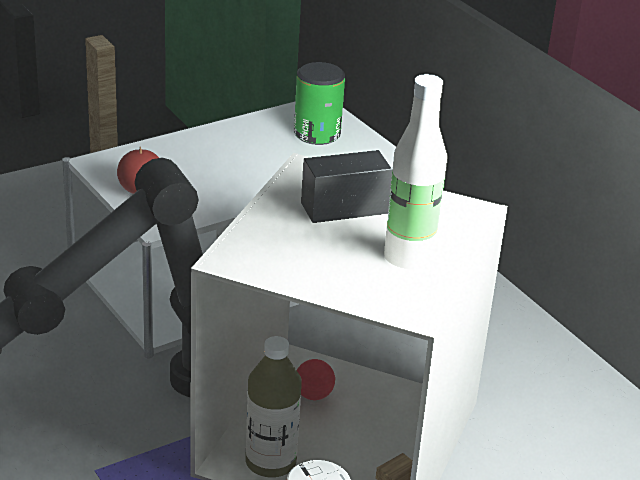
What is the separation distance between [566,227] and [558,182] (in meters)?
0.068

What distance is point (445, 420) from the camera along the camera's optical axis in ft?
5.431

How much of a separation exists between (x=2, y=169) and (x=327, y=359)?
193.1cm

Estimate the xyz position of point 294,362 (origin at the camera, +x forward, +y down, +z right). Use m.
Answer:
(1.907, 0.176, -0.037)

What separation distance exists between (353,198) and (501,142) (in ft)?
1.638

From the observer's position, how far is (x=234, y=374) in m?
1.752

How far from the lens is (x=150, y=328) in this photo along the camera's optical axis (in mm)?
1880

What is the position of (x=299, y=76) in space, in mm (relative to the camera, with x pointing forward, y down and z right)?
(2019, -249, -31)

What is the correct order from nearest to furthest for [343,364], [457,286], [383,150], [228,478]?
1. [457,286]
2. [228,478]
3. [343,364]
4. [383,150]

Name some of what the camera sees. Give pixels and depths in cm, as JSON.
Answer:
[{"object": "bottle", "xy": [273, 412], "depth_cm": 164.7}, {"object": "box", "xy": [346, 186], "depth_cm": 161.1}]

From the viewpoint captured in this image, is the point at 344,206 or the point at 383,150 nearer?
the point at 344,206

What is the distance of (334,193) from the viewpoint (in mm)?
1611

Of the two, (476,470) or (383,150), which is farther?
(383,150)

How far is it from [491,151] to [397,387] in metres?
0.434

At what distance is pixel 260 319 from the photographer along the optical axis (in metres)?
1.796

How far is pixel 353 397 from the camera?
1850 mm

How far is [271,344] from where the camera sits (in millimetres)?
1628

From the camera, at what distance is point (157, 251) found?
211.8cm
